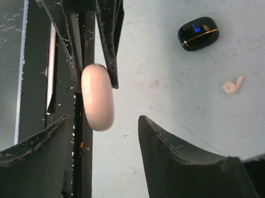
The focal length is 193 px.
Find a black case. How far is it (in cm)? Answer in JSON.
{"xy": [198, 33], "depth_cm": 27.5}
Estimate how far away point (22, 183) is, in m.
0.06
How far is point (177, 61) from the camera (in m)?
0.30
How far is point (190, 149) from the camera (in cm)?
8.2
